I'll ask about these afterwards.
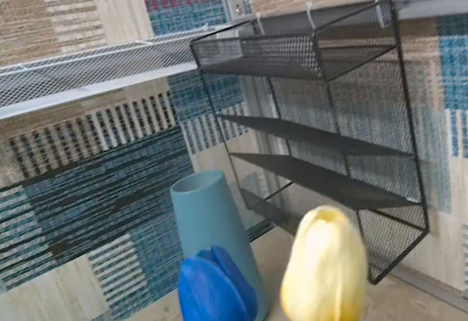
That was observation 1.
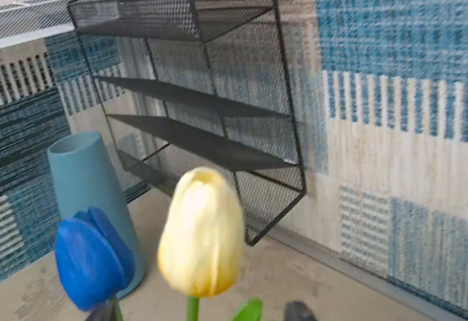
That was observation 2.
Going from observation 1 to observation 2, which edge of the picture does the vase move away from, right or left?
Right.
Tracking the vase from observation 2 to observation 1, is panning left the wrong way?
Yes.
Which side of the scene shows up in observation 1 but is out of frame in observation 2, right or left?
Left.
